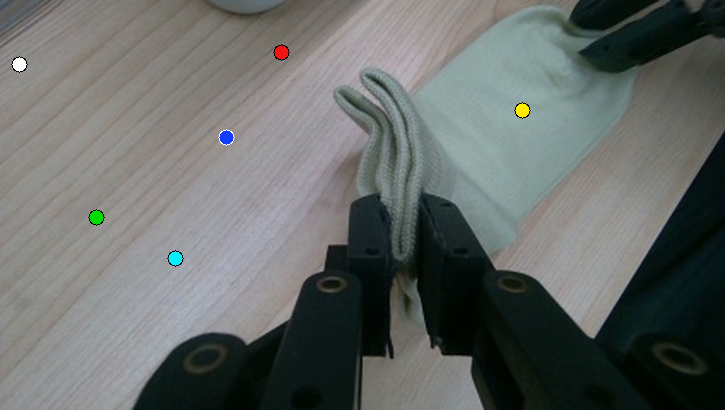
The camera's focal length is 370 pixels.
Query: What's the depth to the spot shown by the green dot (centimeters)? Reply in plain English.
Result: The depth is 15.6 centimetres.
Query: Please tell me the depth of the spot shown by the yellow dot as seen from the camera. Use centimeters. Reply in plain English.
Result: Maybe 18.0 centimetres.
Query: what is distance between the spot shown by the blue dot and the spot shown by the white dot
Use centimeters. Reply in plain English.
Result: Roughly 9.6 centimetres.
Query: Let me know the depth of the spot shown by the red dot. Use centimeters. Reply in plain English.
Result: That's 17.8 centimetres.
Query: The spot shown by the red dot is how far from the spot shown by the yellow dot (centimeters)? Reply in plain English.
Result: About 12.0 centimetres.
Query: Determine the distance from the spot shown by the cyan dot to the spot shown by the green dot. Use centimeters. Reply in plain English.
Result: Best guess: 3.8 centimetres.
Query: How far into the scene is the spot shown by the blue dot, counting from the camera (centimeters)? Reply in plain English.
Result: I'd say 16.8 centimetres.
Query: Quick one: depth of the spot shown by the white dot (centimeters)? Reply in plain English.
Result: Estimated at 16.3 centimetres.
